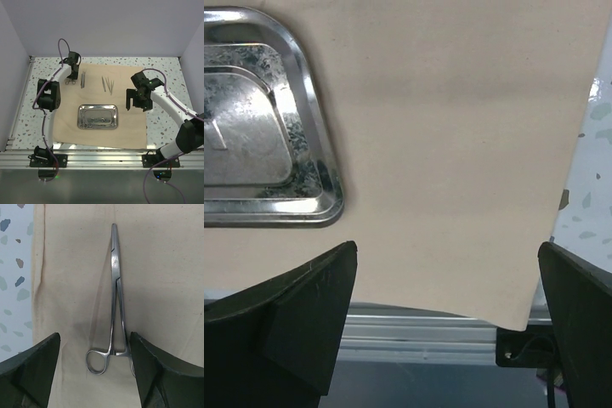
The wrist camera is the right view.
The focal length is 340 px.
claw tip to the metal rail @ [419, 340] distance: 27.8 cm
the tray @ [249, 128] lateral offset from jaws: left: 14.6 cm
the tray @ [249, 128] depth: 24.3 cm
